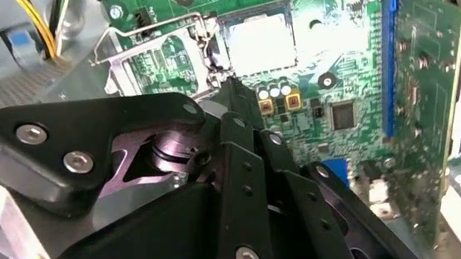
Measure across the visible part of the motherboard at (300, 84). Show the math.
Actual size ≈ 17.6 cm
Edges: (105, 84), (457, 84)
Apparent size = 457 - 105 = 352 px
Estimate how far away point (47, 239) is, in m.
0.065
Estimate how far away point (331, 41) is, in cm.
20.1
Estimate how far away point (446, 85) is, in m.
0.141
